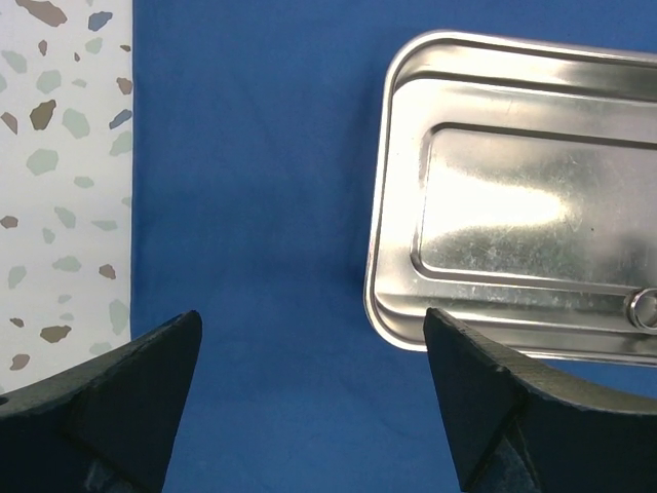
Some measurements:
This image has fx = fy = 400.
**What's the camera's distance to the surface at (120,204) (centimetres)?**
It's about 24.2 cm away.

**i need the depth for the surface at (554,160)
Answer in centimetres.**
Roughly 24.3 cm.

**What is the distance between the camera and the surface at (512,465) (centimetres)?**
It's roughly 8.0 cm from the lens.

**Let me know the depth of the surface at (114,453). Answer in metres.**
Around 0.088 m.

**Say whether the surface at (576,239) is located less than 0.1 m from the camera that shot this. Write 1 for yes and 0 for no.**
0

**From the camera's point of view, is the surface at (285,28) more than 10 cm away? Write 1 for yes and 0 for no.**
1

